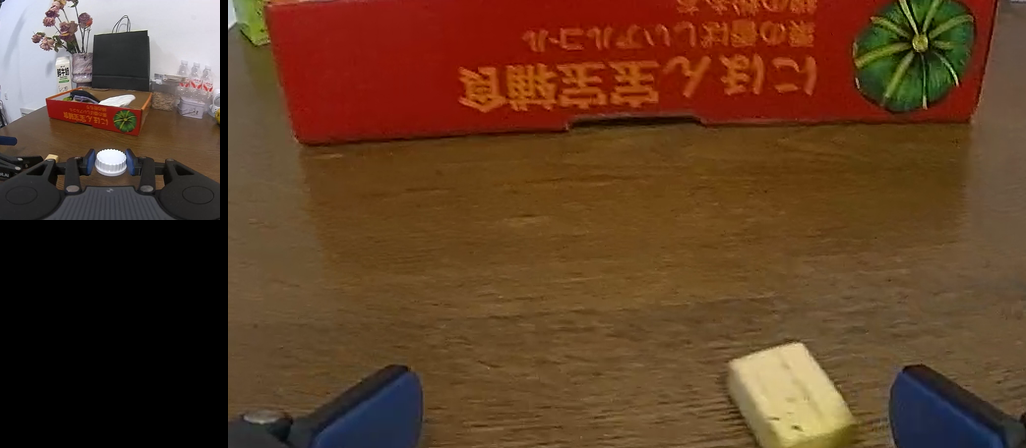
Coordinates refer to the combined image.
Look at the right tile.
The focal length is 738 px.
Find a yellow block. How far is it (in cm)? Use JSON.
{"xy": [791, 418], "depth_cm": 16.9}
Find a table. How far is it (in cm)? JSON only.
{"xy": [562, 245], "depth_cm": 25.4}
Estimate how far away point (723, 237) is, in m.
0.257
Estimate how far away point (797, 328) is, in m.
0.216
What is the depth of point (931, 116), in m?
0.328
